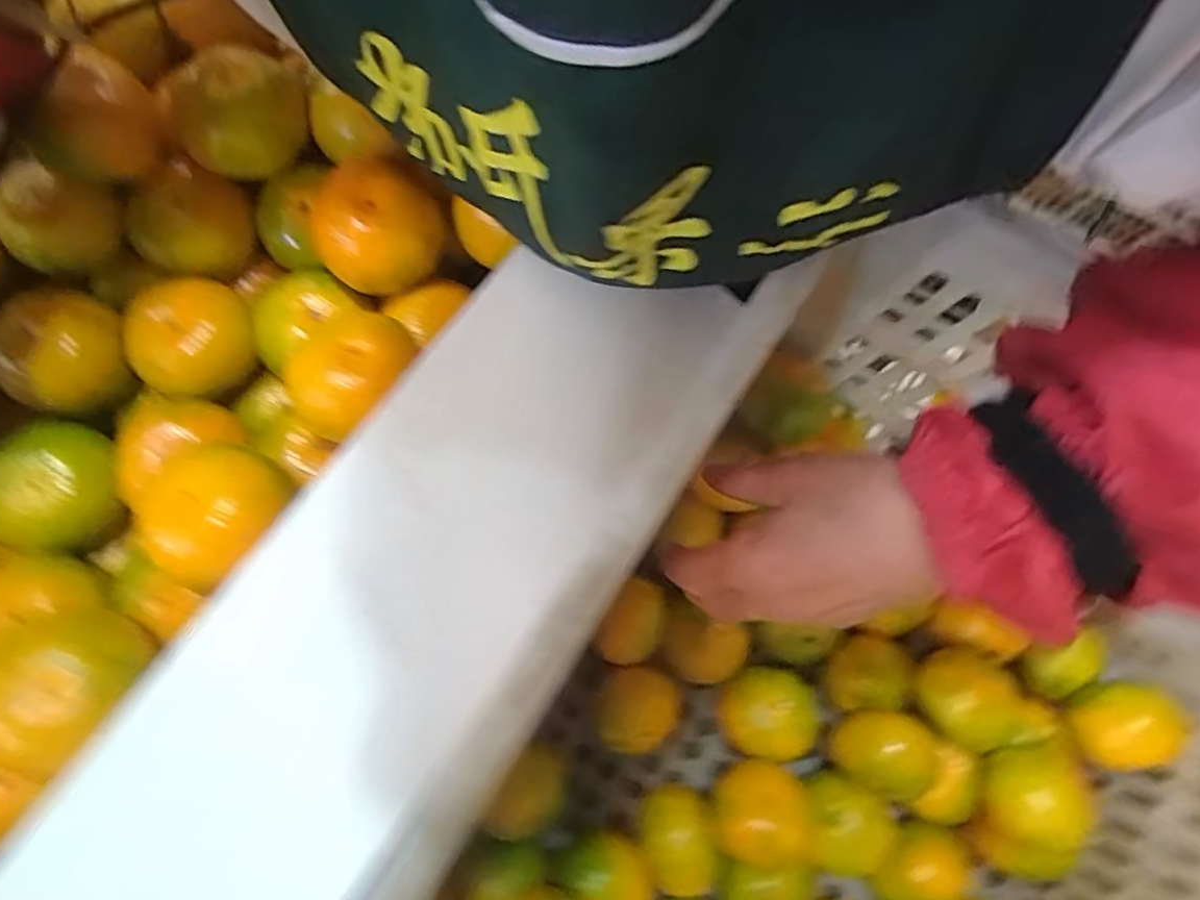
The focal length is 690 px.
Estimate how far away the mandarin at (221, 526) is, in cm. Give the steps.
Edge pixels: (254, 452), (154, 565)
Actual span: about 7.1 cm
Apparent span = sqrt((254 - 154)^2 + (565 - 452)^2) = 151 px
Distance from the camera = focal length * actual span / apparent span = 690 * 7.1 / 151 = 32.4 cm
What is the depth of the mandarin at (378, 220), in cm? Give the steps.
Edge pixels: (308, 228), (448, 229)
Actual span: about 7.3 cm
Apparent span = sqrt((448 - 308)^2 + (229 - 228)^2) = 140 px
Distance from the camera = focal length * actual span / apparent span = 690 * 7.3 / 140 = 36.0 cm
